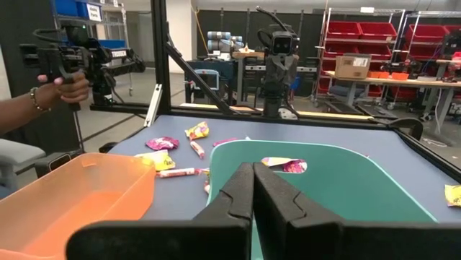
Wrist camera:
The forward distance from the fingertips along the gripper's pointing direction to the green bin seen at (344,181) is 14.8cm.
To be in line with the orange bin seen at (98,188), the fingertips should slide 23.2cm left.
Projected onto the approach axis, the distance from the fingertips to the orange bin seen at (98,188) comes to 22.5cm.
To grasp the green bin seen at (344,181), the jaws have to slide right.
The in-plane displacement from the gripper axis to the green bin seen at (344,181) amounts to 12.5cm right and 10.2cm down.
